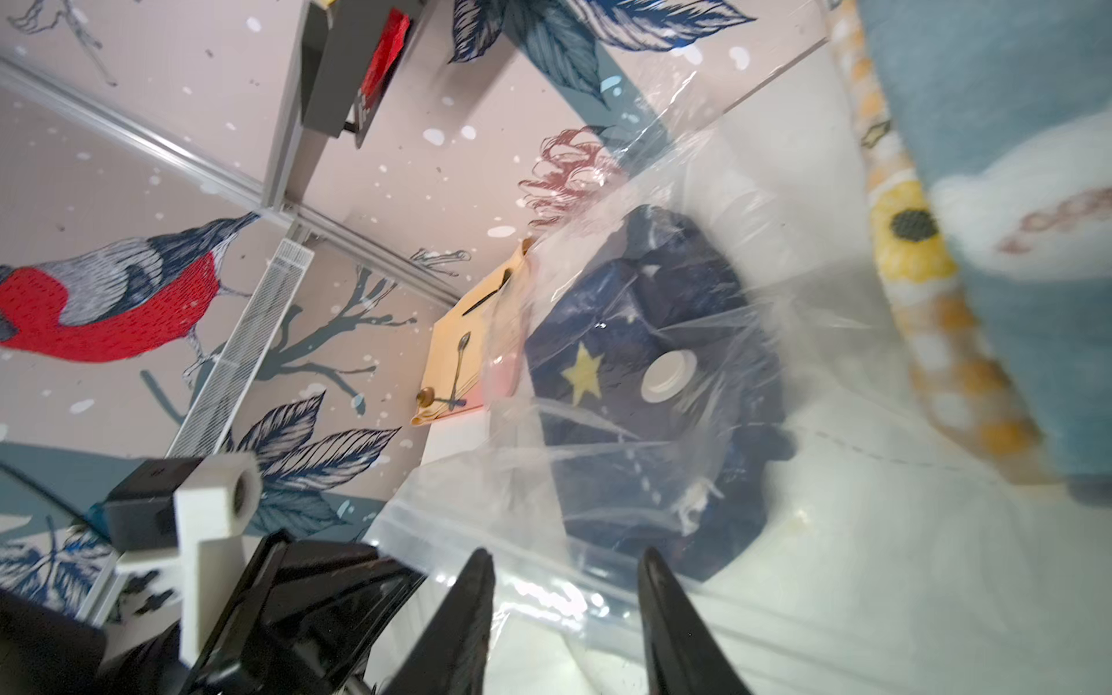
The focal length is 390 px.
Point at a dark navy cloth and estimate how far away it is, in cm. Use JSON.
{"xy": [654, 297], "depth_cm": 38.0}
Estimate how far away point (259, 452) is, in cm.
68.6
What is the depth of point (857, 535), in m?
0.243
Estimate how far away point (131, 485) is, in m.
0.177
